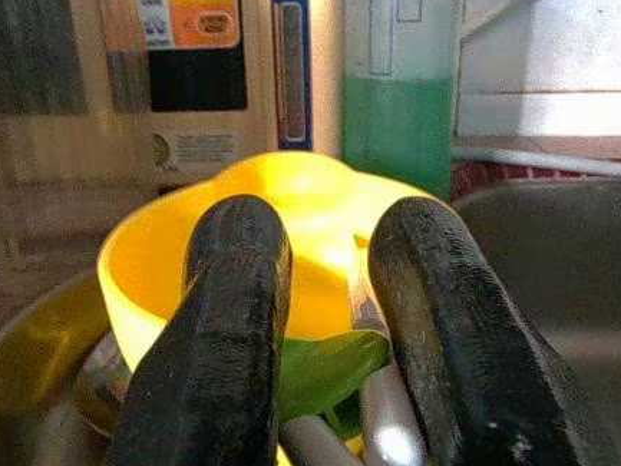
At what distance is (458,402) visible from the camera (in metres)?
0.062

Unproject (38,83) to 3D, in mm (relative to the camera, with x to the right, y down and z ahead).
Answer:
(-114, -63, 234)

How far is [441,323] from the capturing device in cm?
6.9

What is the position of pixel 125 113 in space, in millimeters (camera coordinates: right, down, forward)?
(-85, -55, 260)

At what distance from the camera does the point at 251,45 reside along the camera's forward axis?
0.278 metres

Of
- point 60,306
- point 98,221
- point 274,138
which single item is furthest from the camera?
point 274,138

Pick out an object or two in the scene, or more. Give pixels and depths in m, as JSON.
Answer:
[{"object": "bowl", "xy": [320, 260], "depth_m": 0.223}]

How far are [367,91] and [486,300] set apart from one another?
0.750ft

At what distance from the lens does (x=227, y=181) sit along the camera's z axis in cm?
21.2

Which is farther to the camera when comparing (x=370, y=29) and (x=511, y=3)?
(x=511, y=3)

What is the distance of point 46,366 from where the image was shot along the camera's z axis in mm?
182

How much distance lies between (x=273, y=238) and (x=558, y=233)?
1.239ft

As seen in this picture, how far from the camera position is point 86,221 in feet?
0.854

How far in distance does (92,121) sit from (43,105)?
0.021 meters

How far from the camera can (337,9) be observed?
272mm

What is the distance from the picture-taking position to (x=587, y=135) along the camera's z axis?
482 mm

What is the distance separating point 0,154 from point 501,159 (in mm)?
320

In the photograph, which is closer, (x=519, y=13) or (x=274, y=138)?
(x=274, y=138)
